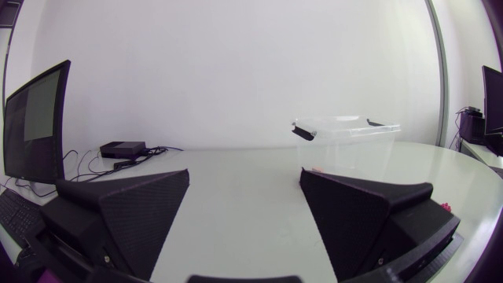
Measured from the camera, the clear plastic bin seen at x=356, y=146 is 13 inches away.
